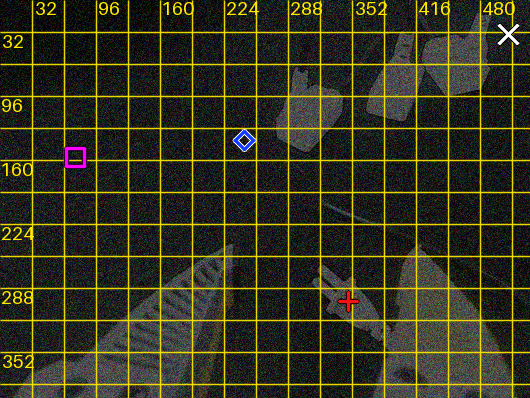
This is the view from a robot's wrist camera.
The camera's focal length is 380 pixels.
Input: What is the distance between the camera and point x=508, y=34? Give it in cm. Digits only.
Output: 31.8
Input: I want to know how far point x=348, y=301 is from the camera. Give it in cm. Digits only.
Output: 18.8
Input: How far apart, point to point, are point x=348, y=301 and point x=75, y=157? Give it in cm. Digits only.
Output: 22.3
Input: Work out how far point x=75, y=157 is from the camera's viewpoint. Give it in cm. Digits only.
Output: 28.6
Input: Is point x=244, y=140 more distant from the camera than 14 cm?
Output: Yes
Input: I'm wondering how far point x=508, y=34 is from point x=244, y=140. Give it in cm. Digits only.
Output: 24.6
